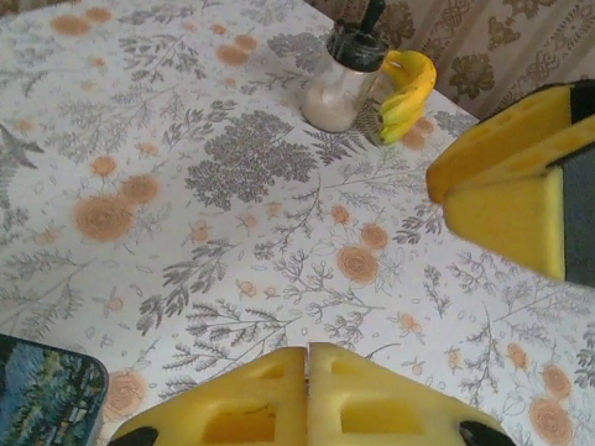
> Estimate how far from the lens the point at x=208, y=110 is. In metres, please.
0.504 metres
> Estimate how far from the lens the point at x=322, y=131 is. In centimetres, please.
53.9 centimetres
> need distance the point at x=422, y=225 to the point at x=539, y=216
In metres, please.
0.363 metres
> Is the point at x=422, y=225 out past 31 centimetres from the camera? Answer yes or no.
yes
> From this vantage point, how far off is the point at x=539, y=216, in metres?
0.137 metres
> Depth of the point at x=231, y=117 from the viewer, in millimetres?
508 millimetres
